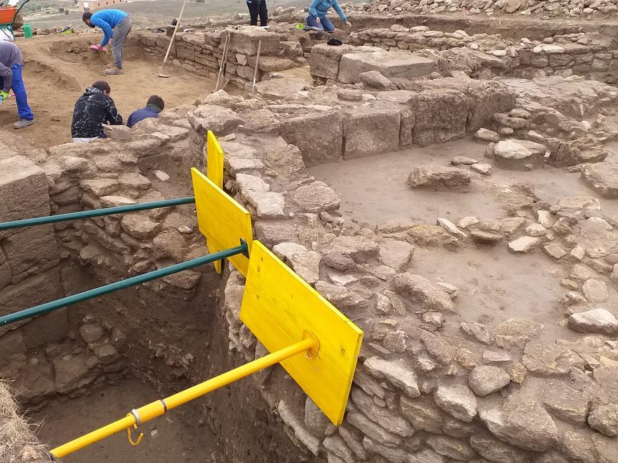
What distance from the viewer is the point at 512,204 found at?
3.97 meters

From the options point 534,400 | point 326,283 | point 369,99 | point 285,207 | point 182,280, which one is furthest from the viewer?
point 369,99

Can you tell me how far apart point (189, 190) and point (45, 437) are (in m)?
2.59

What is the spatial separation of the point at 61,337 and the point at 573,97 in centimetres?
594

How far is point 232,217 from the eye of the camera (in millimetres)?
3258

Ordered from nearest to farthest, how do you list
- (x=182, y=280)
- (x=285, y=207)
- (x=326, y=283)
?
(x=326, y=283) < (x=285, y=207) < (x=182, y=280)

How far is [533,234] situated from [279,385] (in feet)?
6.54

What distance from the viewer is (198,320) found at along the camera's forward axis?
4400 millimetres

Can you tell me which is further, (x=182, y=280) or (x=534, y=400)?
(x=182, y=280)

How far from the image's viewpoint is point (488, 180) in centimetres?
439

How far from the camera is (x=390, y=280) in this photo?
2.79 metres

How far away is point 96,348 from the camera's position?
486 centimetres

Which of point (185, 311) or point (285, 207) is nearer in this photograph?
point (285, 207)

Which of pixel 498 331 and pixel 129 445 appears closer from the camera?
pixel 498 331

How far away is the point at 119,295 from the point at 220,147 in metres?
1.91

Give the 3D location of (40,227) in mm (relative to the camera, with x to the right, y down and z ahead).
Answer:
(-2392, -37, 4451)

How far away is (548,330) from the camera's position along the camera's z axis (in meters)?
2.71

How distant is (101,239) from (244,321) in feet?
7.65

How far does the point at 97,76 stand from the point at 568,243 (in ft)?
34.1

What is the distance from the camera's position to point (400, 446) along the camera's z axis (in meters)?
2.27

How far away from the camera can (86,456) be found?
13.8ft

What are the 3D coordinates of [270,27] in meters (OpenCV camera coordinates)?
(-0.85, -4.51, 11.31)

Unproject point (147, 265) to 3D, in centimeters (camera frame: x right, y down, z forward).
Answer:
(-138, 29, 430)
